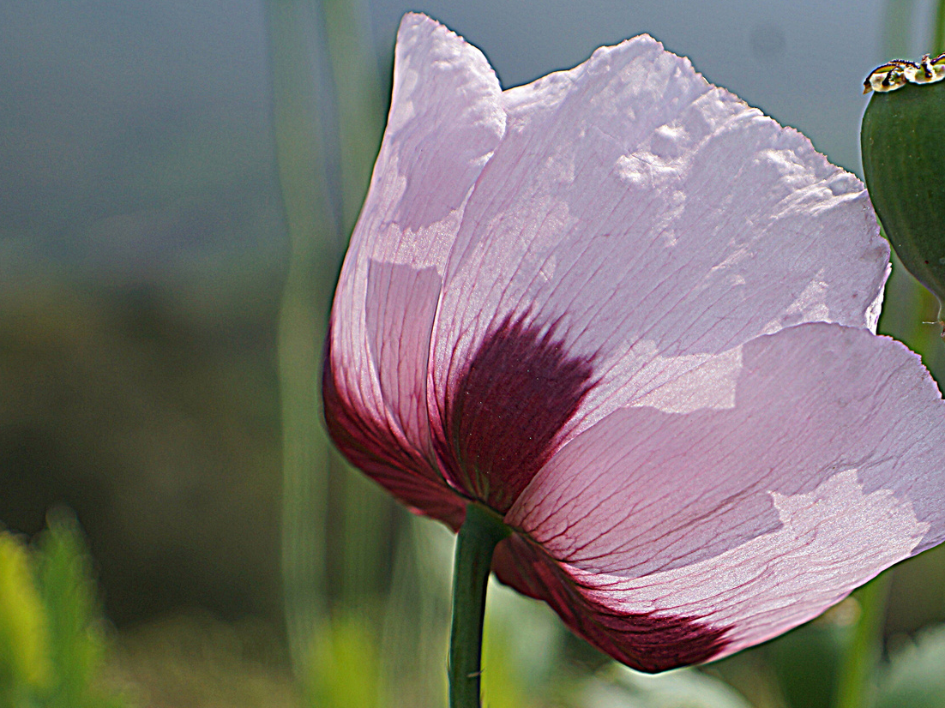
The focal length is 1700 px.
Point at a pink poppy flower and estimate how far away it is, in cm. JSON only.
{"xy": [635, 349], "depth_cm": 21.0}
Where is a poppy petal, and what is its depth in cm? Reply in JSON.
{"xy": [755, 495], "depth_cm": 20.5}
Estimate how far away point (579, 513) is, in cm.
21.7
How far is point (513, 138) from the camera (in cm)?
21.5
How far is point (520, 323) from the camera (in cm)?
21.5
